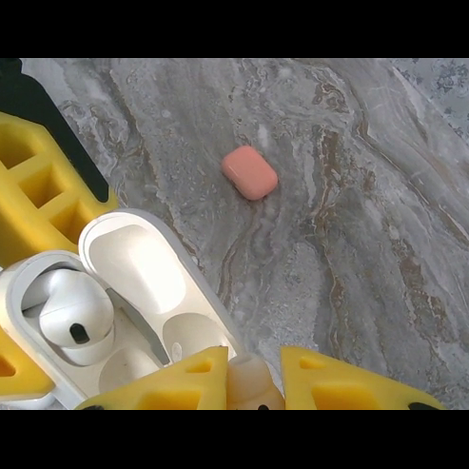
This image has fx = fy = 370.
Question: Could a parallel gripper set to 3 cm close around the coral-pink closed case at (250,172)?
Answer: no

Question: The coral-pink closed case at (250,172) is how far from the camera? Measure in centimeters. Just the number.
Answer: 39.2

